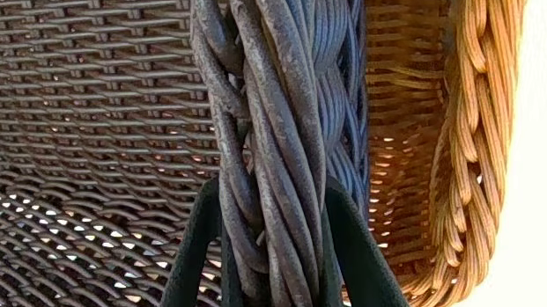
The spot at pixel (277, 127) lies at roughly 97 millimetres from the camera.
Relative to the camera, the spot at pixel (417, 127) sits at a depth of 238 millimetres.
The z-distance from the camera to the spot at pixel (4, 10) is 253 millimetres.
